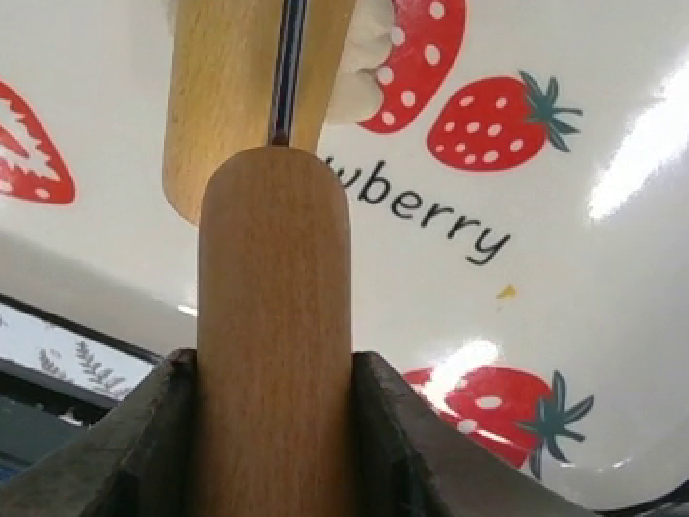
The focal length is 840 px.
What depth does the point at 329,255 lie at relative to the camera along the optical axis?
0.474 feet

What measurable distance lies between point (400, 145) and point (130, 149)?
87 millimetres

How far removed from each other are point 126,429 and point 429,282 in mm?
198

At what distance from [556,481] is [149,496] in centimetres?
29.7

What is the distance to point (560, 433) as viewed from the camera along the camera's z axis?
1.095 ft

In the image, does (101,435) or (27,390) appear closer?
(101,435)

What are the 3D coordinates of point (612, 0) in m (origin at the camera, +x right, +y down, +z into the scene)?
(0.069, -0.067, 0.223)

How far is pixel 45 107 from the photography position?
259 millimetres

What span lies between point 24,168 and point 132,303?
6.6 centimetres

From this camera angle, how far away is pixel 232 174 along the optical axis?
154 millimetres

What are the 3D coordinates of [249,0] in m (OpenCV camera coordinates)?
(-0.020, -0.053, 0.170)

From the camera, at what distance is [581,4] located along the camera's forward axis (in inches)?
8.84

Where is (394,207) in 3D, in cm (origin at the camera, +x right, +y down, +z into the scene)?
(1.6, -1.6, 27.2)

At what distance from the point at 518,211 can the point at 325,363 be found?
15.3 centimetres

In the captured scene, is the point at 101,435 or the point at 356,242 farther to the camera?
the point at 356,242

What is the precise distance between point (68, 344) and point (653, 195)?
22.6 centimetres

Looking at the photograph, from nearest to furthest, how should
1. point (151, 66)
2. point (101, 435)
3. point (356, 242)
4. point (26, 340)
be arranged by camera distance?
point (101, 435) → point (151, 66) → point (356, 242) → point (26, 340)

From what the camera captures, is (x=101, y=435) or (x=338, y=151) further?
(x=338, y=151)

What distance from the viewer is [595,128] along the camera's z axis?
24.7cm

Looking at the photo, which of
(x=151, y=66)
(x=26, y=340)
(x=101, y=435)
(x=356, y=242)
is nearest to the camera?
(x=101, y=435)

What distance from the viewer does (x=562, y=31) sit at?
22.9 centimetres

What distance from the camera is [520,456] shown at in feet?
1.123

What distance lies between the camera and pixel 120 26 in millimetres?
239
